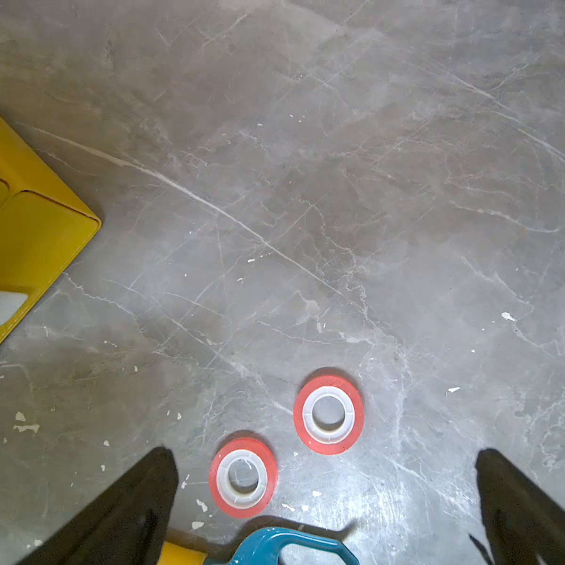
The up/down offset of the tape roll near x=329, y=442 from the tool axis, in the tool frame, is 4.7 in down.
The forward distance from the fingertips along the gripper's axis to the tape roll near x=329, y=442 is 4.1 in.
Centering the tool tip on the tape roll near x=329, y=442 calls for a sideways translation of 0.3 in to the right.
